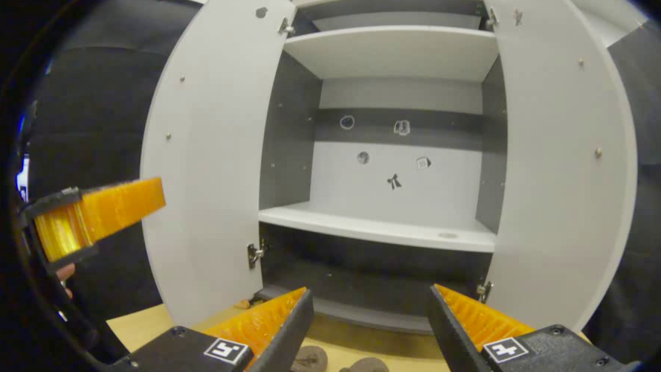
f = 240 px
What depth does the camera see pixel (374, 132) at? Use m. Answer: 0.627m from the camera.
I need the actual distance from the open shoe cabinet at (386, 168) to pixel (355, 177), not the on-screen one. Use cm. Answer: Close to 9.0cm.
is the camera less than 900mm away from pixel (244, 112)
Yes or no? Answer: Yes
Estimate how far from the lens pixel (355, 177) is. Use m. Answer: The camera is 0.658m from pixel (355, 177).
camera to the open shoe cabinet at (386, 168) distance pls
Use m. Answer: Approximately 0.623m.
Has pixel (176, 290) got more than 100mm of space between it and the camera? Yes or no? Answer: Yes
